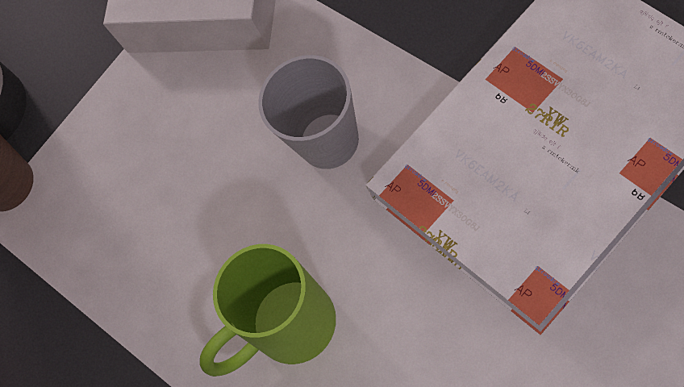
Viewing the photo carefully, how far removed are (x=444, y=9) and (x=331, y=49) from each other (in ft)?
0.334

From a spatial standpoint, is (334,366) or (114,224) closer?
(334,366)

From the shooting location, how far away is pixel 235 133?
0.820 metres

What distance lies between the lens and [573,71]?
2.418ft

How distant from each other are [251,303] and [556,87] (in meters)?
0.285

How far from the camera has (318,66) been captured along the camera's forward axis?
74.2 centimetres

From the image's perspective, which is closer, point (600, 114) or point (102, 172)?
point (600, 114)

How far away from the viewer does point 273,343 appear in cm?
67.0

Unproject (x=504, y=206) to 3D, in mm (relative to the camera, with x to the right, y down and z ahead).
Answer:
(119, 10, 711)

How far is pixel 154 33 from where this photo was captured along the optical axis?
834mm

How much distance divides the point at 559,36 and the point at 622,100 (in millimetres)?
72

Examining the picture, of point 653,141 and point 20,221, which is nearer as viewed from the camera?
point 653,141

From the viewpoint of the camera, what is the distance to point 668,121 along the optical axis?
0.706 m

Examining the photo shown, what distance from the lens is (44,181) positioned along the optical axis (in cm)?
84.4

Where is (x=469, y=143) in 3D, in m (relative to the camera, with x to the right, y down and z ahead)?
(0.097, -0.038, 0.734)

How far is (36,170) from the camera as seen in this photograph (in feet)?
2.790

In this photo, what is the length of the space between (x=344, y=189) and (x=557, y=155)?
17.1 centimetres

